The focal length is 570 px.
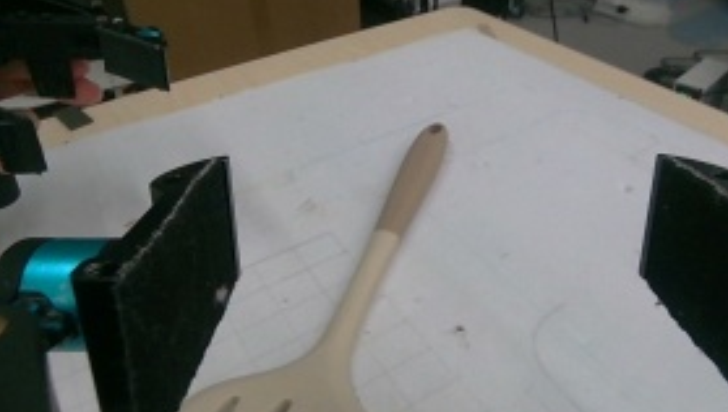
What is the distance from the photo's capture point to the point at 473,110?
17.05 inches

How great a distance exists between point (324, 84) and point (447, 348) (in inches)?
11.45

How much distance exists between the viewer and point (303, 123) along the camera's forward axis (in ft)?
1.43

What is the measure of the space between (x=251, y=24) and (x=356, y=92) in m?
1.45

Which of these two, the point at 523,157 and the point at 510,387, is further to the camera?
the point at 523,157

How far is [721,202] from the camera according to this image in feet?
0.26

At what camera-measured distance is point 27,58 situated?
0.28 meters

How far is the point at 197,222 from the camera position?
3.39 inches

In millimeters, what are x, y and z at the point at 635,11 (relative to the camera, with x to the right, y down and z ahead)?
(1133, -811, 2275)

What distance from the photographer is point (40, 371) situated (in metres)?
0.05

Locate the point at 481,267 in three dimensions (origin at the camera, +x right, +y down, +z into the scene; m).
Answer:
(0.063, 0.032, 0.302)

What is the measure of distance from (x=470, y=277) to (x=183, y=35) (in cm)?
165.0

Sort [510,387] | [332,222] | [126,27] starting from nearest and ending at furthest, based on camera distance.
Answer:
[510,387]
[126,27]
[332,222]

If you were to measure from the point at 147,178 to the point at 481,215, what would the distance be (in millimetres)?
224

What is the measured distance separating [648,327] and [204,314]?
0.782ft

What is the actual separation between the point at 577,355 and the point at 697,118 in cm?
28.3

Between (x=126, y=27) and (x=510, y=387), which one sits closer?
(x=510, y=387)

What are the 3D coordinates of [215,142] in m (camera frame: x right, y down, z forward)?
(-0.110, -0.048, 0.422)

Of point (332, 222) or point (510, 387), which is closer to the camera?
point (510, 387)

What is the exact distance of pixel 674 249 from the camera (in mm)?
93

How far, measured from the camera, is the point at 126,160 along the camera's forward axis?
0.41m

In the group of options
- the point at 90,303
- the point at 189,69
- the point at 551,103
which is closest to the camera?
the point at 90,303

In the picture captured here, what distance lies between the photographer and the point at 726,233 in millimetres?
79
